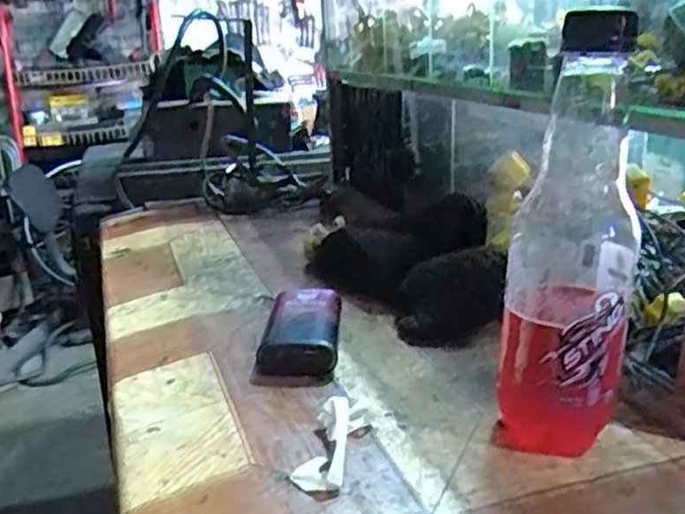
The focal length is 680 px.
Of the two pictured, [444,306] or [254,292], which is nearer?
[444,306]

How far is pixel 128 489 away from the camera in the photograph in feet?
1.05

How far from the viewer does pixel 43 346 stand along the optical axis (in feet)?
7.92

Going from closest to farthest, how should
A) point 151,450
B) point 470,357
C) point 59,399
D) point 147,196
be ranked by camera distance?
point 151,450 → point 470,357 → point 147,196 → point 59,399

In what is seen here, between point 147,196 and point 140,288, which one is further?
point 147,196

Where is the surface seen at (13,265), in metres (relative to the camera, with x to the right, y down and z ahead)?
(-1.267, 0.032, 2.599)

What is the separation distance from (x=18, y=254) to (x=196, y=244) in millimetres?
2247

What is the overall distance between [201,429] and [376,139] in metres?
0.45

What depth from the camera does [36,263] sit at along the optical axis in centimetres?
266.7

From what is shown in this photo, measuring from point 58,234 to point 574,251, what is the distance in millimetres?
2575

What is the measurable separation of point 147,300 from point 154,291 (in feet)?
0.06

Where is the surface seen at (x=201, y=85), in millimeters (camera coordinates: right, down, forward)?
(-174, -211, 838)

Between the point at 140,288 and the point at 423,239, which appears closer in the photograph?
the point at 423,239

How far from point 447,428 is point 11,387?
2.13 m

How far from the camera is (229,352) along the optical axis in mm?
436

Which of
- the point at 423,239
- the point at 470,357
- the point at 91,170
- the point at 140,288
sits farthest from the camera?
the point at 91,170

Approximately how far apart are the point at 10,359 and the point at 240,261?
2088 mm

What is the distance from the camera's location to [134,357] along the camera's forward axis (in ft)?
1.47

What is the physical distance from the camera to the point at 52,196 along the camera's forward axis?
8.345ft

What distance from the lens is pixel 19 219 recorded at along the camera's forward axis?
2.52 metres

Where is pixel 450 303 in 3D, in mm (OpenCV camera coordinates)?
(72, 31, 457)

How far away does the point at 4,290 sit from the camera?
2420 mm

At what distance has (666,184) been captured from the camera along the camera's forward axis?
18.08 inches
